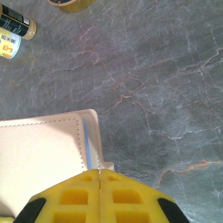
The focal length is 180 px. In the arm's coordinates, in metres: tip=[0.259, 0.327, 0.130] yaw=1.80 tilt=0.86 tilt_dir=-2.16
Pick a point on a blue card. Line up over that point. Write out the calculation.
Blue card: at (87, 145)
Where the gripper would land: (171, 157)
Error right in the image ≈ -0.018 m
Error up in the image ≈ 0.016 m
Image right, in the arm's axes = (cos(yaw), sin(yaw)) = (cos(1.80), sin(1.80)) = (-0.227, 0.974)
Image up, in the arm's axes = (-sin(yaw), cos(yaw)) = (-0.974, -0.227)
Move = error right × image right + error up × image up = -0.018 × (-0.227, 0.974) + 0.016 × (-0.974, -0.227) = (-0.011, -0.021) m
Goal = tip + move = (0.259, 0.327) + (-0.011, -0.021) = (0.248, 0.306) m
Distance to move = √((-0.011)² + (-0.021)²) = 0.024 m
Lined up before moving (within 0.02 m)? 0.024 ≥ 0.02, so no
